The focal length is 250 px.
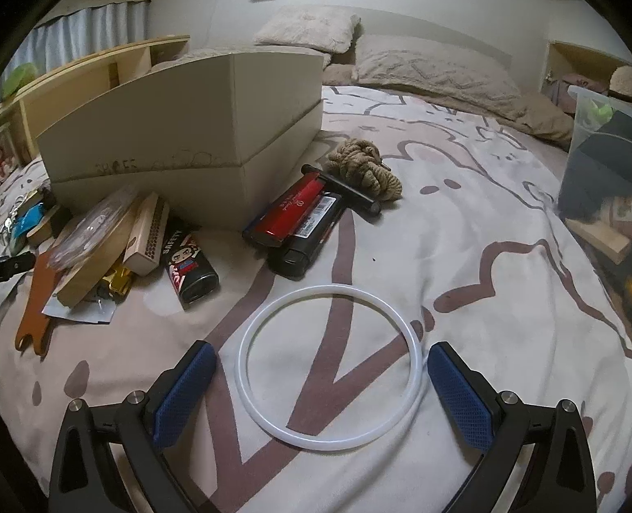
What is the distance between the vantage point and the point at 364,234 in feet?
0.551

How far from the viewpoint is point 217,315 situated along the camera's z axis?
0.119 meters

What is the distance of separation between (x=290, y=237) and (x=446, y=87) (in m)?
0.881

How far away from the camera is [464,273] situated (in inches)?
5.51

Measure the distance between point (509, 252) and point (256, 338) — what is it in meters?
0.191

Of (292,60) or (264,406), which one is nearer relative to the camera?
(264,406)

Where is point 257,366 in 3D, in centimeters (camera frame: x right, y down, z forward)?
(-2.6, 4.7, 10.0)

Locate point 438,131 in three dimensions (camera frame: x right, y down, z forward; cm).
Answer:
(23.0, -24.1, 39.7)

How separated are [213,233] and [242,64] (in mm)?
114

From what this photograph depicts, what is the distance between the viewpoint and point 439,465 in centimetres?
6.3

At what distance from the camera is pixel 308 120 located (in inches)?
10.22

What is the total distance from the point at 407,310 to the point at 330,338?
0.042m

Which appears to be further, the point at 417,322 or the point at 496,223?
the point at 496,223

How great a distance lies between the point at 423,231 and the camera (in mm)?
170

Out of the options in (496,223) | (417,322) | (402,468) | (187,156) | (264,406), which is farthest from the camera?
(496,223)

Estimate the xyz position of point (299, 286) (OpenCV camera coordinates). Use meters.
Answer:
(-0.009, 0.016, 0.136)

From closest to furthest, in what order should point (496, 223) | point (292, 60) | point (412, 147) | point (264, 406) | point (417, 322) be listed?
1. point (264, 406)
2. point (417, 322)
3. point (292, 60)
4. point (496, 223)
5. point (412, 147)

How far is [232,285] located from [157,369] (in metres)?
0.063

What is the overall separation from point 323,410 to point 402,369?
0.126 ft

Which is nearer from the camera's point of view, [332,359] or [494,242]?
[332,359]

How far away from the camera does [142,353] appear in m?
0.097

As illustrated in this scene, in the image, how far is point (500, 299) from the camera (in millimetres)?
124

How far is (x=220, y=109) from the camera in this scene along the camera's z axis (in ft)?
0.373
